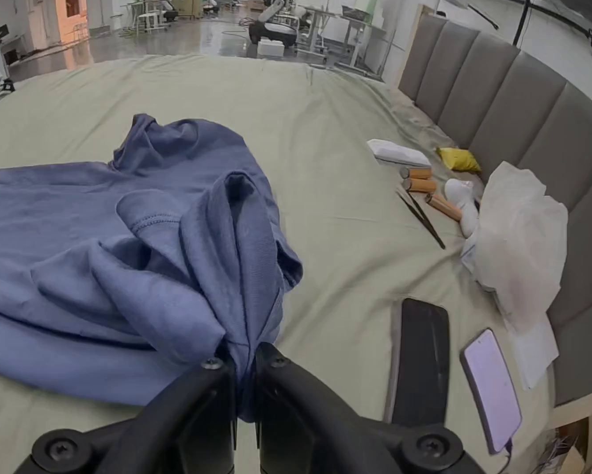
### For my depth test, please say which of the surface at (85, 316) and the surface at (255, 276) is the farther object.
The surface at (85, 316)

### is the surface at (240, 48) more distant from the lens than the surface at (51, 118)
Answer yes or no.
Yes

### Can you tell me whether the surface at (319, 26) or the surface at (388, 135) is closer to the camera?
The surface at (388, 135)

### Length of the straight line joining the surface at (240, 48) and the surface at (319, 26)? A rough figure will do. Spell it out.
One hundred twenty-seven centimetres

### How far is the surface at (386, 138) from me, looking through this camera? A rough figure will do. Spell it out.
Fifty-one centimetres

